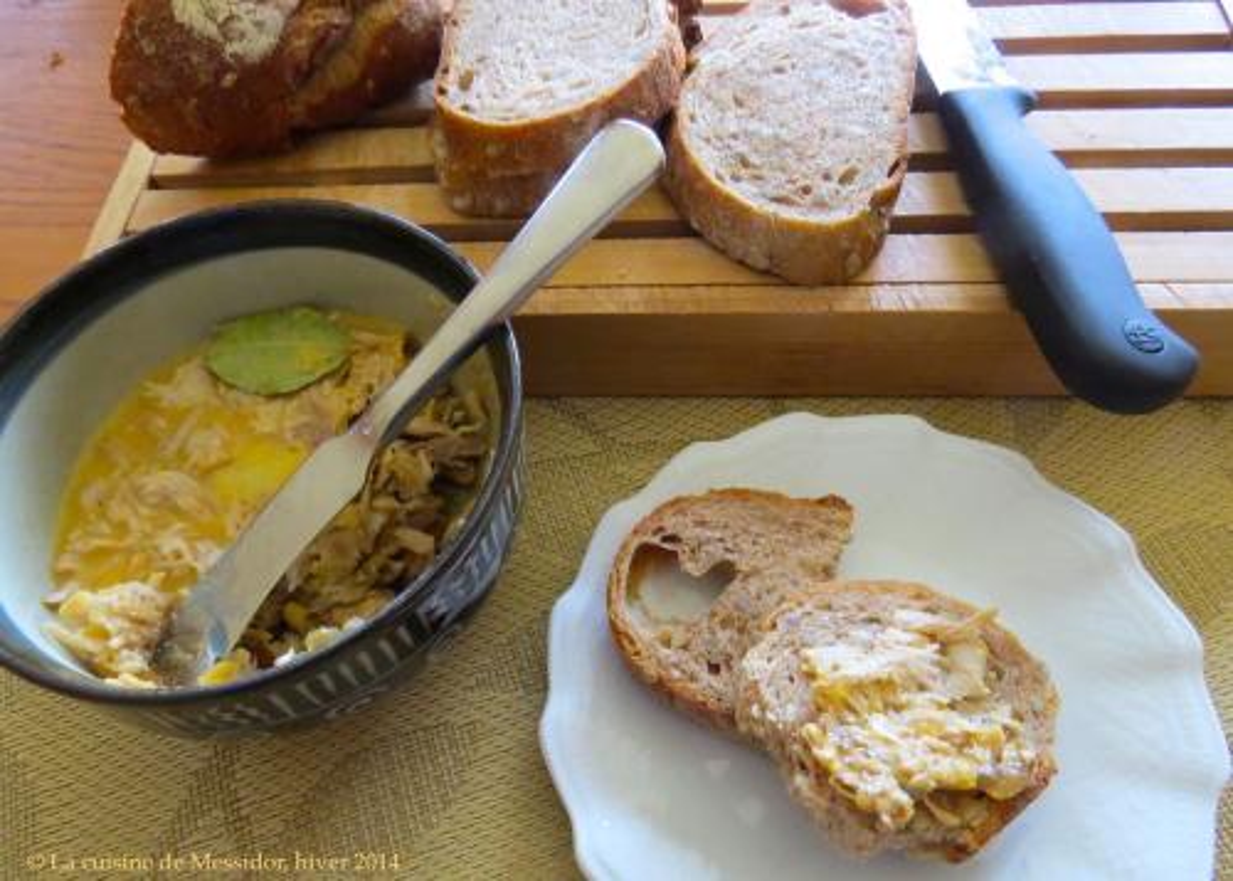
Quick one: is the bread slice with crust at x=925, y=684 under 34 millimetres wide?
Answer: No
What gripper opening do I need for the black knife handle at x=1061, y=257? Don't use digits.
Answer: Thirty-five millimetres
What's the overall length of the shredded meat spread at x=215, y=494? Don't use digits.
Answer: One hundred thirty-five millimetres
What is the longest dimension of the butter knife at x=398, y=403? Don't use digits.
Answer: Two hundred millimetres
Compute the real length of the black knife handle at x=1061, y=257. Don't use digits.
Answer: One hundred twelve millimetres
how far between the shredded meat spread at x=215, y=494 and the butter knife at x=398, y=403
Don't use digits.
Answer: Sixty-seven millimetres
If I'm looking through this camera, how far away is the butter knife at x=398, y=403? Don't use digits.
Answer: Four hundred seventy-two millimetres
